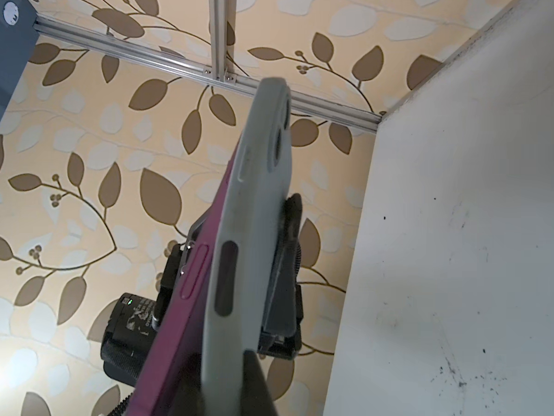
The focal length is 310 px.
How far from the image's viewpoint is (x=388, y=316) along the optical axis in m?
0.540

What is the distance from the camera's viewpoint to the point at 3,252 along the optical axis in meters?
0.657

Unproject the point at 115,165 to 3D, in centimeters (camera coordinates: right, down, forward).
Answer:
(-41.9, -10.4, 73.8)

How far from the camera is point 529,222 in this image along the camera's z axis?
0.351m

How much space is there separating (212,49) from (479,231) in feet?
1.919

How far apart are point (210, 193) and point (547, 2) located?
63.0 centimetres

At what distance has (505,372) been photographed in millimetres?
333

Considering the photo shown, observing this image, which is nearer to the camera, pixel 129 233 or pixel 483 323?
pixel 483 323

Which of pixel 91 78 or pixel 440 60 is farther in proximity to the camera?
pixel 91 78

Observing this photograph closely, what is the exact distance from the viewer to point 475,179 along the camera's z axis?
438 millimetres

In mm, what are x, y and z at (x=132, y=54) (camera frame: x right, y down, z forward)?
(-395, -392, 772)

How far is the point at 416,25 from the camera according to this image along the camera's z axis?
556 mm

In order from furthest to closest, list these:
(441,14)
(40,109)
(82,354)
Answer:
(40,109)
(82,354)
(441,14)

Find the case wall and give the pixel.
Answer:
(257, 219)

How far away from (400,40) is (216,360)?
64.9cm

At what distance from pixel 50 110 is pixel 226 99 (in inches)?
18.83

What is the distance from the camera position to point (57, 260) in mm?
679

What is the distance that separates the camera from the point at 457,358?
1.279 ft
